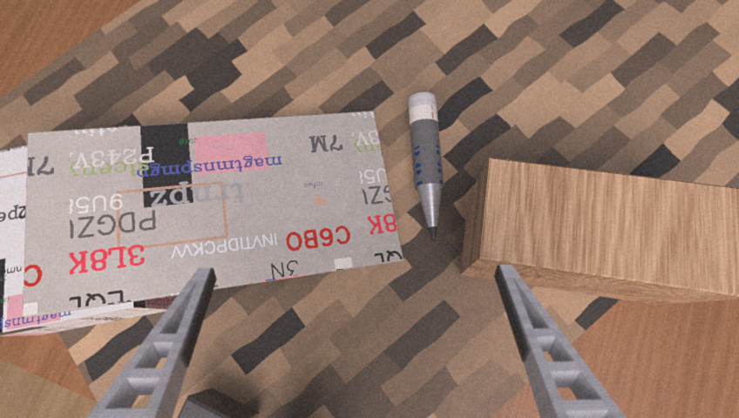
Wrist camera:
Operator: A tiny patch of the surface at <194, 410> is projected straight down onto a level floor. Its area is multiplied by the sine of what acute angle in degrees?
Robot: 89 degrees.
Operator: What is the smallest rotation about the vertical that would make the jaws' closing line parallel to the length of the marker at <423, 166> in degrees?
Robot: 88 degrees.
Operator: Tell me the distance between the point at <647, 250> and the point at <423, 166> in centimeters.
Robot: 11 centimetres.
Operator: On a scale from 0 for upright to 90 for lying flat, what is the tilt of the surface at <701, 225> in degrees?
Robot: 90 degrees.
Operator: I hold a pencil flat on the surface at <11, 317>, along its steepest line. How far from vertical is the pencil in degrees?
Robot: 90 degrees.
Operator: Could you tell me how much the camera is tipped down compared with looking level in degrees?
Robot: 75 degrees.
